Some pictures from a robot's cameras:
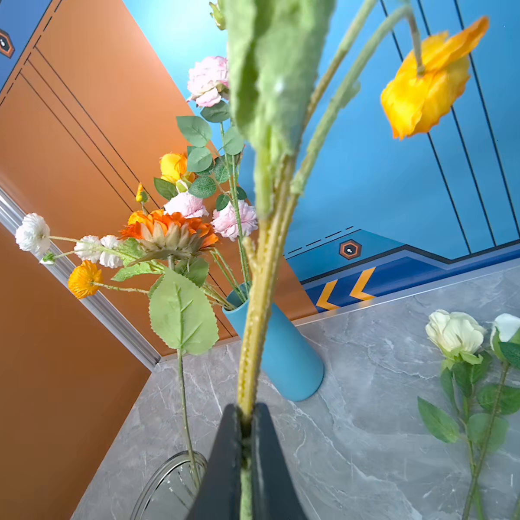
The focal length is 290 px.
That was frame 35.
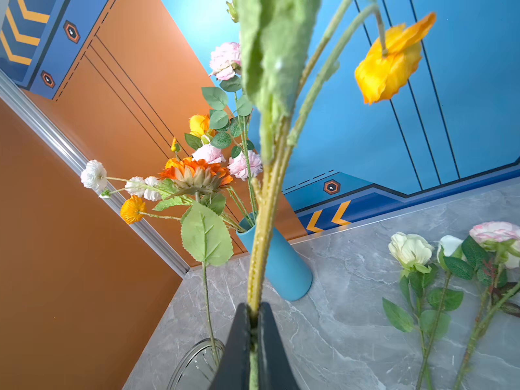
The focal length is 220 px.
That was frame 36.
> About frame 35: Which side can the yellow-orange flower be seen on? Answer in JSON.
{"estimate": "left"}
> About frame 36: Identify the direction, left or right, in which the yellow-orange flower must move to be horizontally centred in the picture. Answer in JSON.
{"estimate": "right"}
